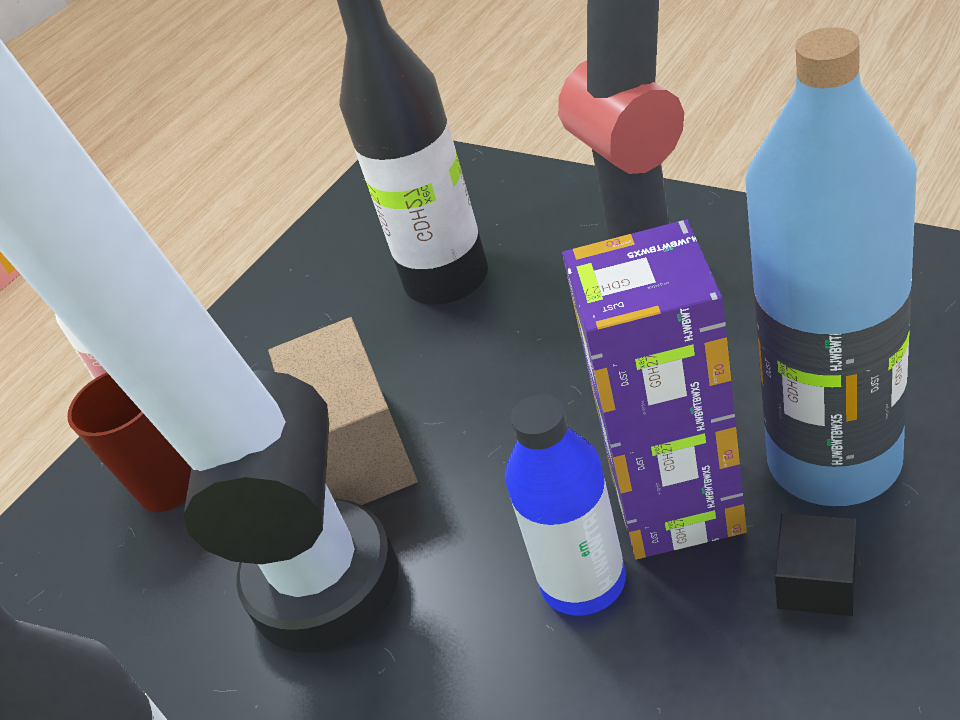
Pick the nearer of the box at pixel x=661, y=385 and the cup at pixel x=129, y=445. box
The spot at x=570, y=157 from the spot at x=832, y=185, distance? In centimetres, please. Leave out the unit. 164.9
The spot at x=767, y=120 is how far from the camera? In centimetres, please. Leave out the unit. 215.0
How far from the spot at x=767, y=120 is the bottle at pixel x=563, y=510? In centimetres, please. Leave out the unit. 165.7
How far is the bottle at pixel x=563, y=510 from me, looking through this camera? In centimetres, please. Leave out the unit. 65.8
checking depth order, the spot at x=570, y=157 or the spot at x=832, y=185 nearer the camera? spot at x=832, y=185
